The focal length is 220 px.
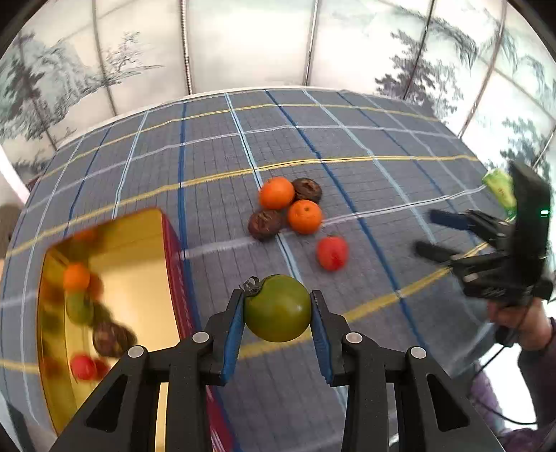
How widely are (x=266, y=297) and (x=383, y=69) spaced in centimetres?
107.7

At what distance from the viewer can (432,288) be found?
0.678ft

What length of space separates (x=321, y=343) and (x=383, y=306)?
14.9cm

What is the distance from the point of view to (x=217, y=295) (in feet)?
0.632

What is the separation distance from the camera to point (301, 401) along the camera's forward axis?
0.460ft

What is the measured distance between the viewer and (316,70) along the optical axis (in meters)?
0.766

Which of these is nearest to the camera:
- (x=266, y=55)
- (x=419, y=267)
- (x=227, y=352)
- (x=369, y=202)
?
(x=227, y=352)

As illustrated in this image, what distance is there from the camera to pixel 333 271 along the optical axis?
8.48 inches

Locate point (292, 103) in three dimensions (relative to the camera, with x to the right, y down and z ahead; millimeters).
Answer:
(34, -283, 452)

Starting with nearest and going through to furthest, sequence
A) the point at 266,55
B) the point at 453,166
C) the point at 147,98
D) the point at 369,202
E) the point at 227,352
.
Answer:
the point at 227,352 → the point at 369,202 → the point at 453,166 → the point at 266,55 → the point at 147,98

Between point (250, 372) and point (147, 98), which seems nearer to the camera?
point (250, 372)

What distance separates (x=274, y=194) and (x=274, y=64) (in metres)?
0.799

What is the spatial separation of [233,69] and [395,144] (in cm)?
69.1

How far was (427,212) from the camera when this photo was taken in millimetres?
280

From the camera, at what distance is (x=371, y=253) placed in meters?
0.230

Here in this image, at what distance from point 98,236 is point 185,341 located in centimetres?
19.9

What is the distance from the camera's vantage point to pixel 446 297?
0.657 ft

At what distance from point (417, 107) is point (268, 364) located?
90.4cm

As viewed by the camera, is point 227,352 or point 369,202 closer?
point 227,352

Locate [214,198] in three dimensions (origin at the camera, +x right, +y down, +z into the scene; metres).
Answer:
(-0.078, -0.034, 0.262)

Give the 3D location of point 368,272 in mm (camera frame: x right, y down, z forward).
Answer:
(96, 48, 216)

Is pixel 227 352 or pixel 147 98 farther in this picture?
pixel 147 98

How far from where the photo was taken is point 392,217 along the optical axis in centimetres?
26.6
